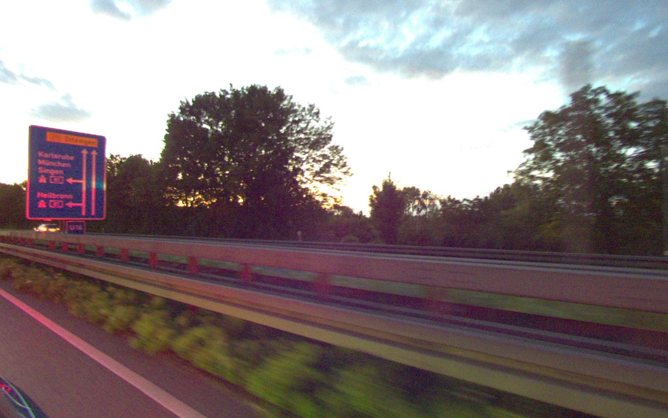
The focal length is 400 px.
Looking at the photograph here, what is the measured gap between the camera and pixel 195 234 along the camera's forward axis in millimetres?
33582

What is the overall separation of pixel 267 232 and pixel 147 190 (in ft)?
50.4

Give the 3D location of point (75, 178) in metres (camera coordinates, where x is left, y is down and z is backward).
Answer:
(9.78, -1.11, -15.29)

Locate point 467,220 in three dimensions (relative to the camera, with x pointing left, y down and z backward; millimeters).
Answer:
(-10344, 857, -30507)

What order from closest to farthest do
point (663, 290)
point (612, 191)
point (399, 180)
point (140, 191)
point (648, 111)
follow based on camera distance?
point (663, 290) → point (612, 191) → point (648, 111) → point (399, 180) → point (140, 191)

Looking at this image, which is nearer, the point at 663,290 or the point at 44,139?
the point at 663,290

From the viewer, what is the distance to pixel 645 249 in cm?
2643

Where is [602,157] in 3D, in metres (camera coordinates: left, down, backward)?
(-17.47, -3.27, -25.49)

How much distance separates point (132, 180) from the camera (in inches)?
1720

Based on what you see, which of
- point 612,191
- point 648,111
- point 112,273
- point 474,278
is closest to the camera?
point 112,273

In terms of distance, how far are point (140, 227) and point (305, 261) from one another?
35.0 m

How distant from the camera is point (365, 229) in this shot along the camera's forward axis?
54107mm

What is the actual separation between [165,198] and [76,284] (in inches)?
1181

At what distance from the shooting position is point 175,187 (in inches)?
1347

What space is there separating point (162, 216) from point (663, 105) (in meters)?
41.5

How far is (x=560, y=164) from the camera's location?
28797mm

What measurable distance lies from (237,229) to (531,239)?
20809 mm

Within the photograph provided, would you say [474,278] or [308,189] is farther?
[308,189]

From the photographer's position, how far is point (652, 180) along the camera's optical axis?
25.1m

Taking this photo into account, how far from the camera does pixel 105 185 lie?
16070 mm

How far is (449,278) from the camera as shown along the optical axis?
12025 millimetres

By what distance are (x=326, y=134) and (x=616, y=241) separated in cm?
1972

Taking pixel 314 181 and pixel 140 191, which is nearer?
pixel 314 181
